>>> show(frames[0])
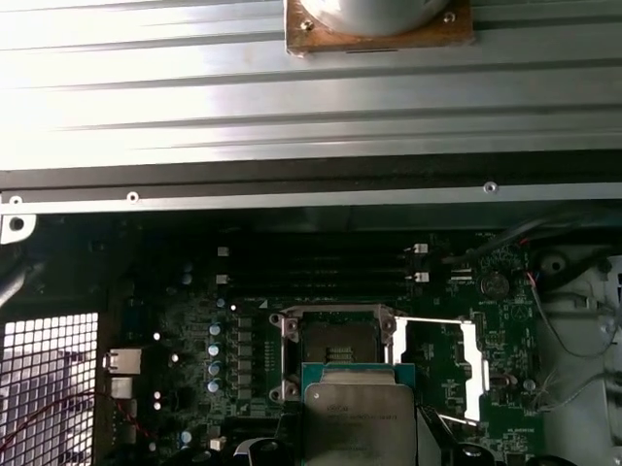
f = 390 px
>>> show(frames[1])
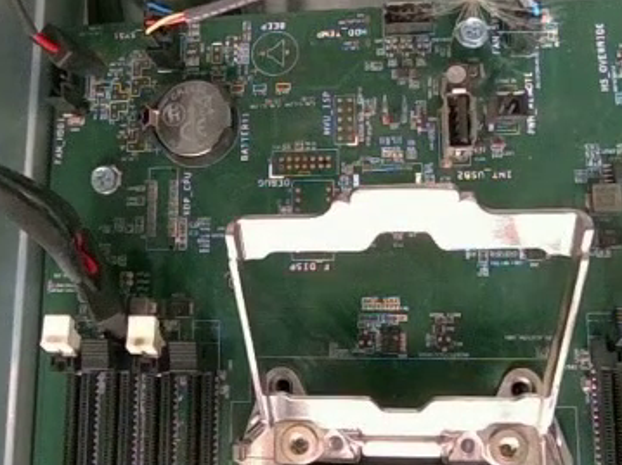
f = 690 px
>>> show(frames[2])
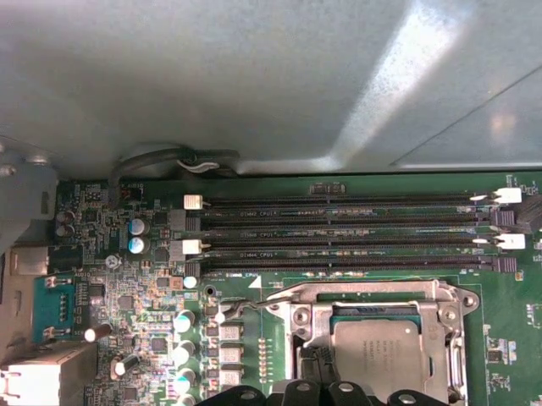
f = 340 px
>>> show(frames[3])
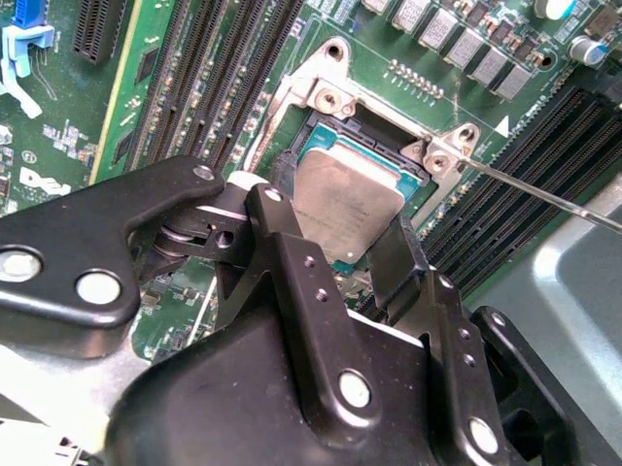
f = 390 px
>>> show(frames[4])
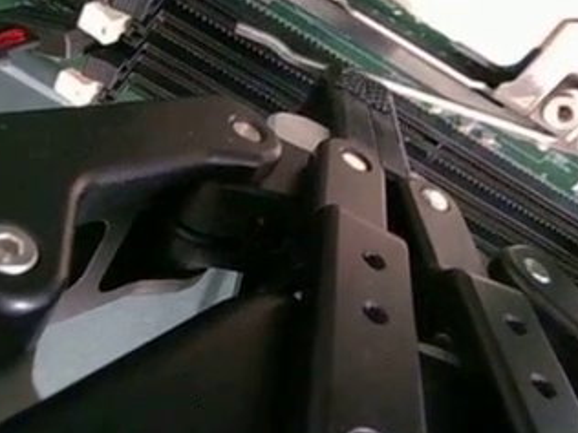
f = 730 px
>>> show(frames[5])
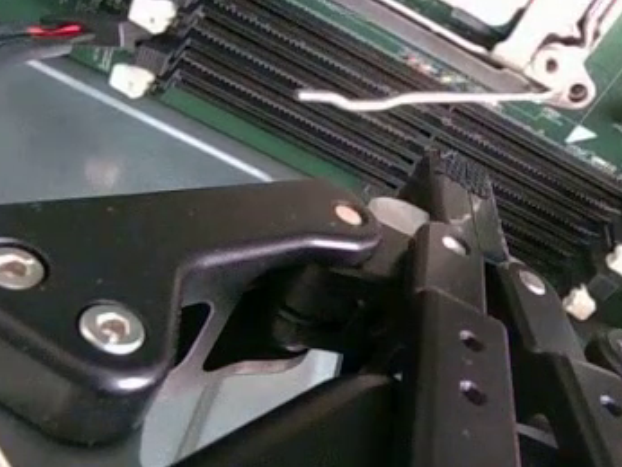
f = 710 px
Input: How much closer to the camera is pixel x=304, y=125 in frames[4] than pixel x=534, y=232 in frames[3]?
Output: 0.027 meters
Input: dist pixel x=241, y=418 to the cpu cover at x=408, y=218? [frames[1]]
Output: 0.073 meters
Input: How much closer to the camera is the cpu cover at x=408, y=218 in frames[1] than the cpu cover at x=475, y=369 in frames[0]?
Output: 0.107 meters
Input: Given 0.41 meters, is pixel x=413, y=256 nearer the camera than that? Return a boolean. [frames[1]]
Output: True
